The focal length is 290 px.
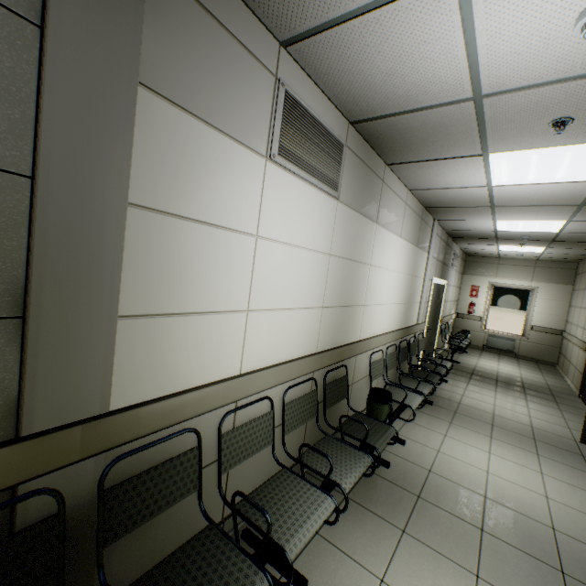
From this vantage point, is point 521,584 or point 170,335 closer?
point 170,335

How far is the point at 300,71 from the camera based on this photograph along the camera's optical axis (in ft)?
6.65

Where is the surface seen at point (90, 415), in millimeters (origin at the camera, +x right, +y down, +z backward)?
(-859, 518, -1241)

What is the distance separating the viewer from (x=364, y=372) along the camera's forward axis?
3971 millimetres

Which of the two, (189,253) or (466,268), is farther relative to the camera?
(466,268)

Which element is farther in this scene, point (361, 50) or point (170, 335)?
point (361, 50)

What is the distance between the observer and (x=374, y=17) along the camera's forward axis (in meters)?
1.55

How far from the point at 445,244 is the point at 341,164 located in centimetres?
568

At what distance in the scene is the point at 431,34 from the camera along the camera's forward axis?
1.60 m

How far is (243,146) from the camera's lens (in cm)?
172

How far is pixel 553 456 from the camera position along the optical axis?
3760mm

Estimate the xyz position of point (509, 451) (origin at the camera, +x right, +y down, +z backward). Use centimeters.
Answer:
(276, 202, -373)

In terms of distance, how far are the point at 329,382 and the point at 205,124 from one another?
2.58 metres

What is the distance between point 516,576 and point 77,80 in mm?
3748

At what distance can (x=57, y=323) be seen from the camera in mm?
1101

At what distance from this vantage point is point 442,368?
553 centimetres

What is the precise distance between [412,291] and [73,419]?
5.20 metres

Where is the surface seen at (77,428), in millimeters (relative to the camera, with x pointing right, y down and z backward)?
(-879, 551, -1194)

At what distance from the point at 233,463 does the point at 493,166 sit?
12.2 feet

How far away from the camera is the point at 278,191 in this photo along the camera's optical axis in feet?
6.67

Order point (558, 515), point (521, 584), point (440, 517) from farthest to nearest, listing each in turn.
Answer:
point (558, 515)
point (440, 517)
point (521, 584)

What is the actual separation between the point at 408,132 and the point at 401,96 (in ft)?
1.80

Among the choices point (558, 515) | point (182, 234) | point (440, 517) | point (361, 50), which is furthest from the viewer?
point (558, 515)
